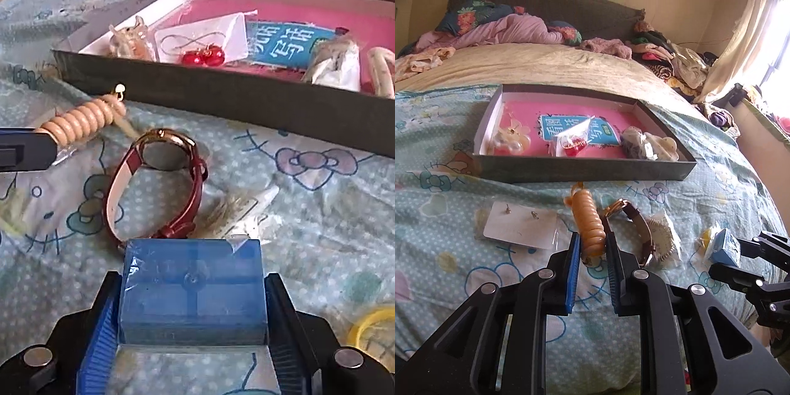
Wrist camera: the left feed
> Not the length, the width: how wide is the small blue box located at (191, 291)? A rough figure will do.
41 mm.
